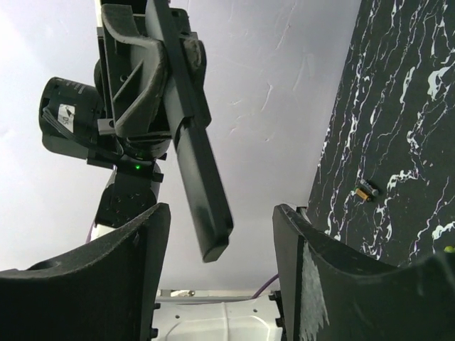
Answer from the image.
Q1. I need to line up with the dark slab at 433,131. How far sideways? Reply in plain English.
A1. Roughly 10.5 inches to the right.

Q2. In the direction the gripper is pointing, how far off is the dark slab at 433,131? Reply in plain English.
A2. About 8.3 inches along the axis.

